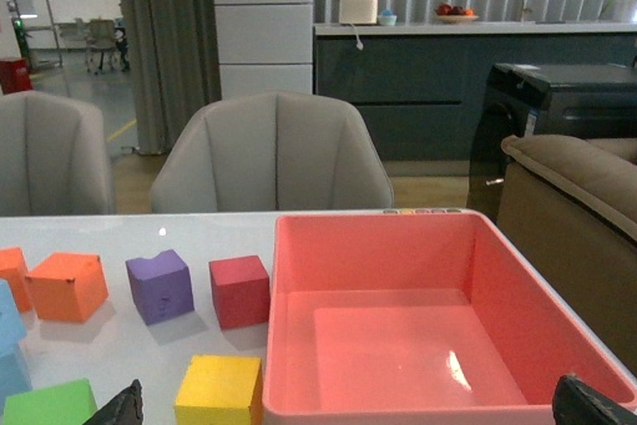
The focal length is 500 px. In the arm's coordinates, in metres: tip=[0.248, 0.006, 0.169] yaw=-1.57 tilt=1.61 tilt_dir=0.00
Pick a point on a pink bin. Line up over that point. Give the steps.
Pink bin: pixel (420, 349)
Going straight down, the gripper lands: below the picture
Gap right in the picture ≈ 0.126 m
Gap up in the picture ≈ 0.355 m
Picture right, in the arm's axes = (cos(yaw), sin(yaw)) = (cos(-1.57), sin(-1.57)) = (0.001, -1.000)
Picture up, in the arm's axes = (-sin(yaw), cos(yaw)) = (1.000, 0.001)
Move = gap right · picture right + gap up · picture up = 0.126 · (0.001, -1.000) + 0.355 · (1.000, 0.001) = (0.355, -0.126) m
New position = tip + move = (0.248, 0.006) + (0.355, -0.126) = (0.603, -0.120) m
Distance to move = √(0.355² + (-0.126)²) = 0.377 m
Lined up to begin with (within 0.02 m)? 0.377 ≥ 0.02, so no
